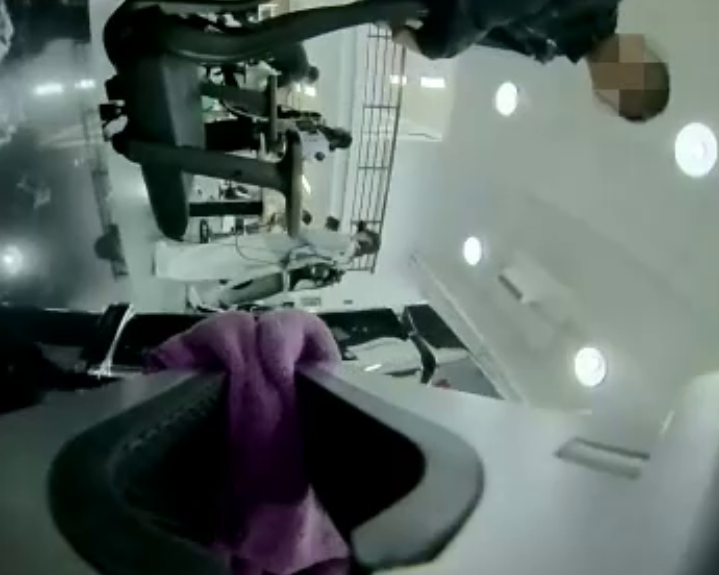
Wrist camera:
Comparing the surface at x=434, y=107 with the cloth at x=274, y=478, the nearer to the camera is the cloth at x=274, y=478.
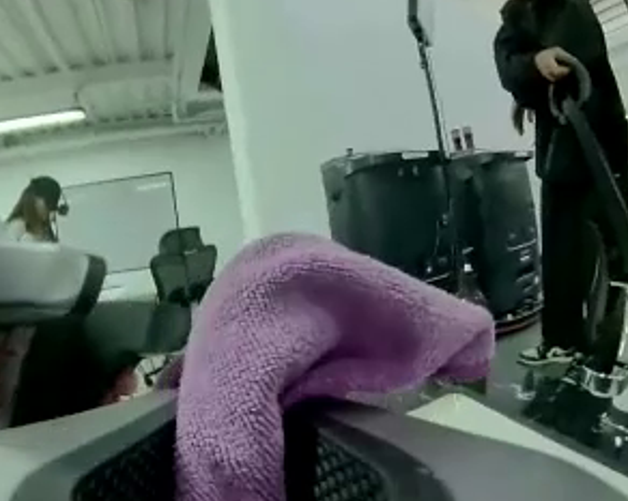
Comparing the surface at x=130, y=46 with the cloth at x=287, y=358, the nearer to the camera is the cloth at x=287, y=358.
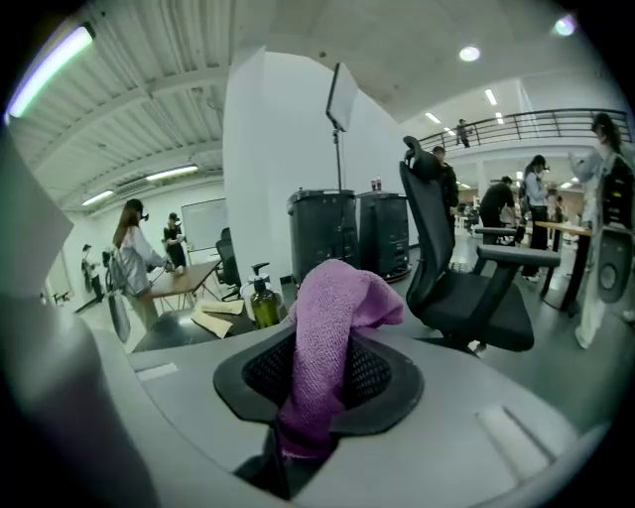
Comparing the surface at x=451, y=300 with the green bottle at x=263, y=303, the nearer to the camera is the green bottle at x=263, y=303.
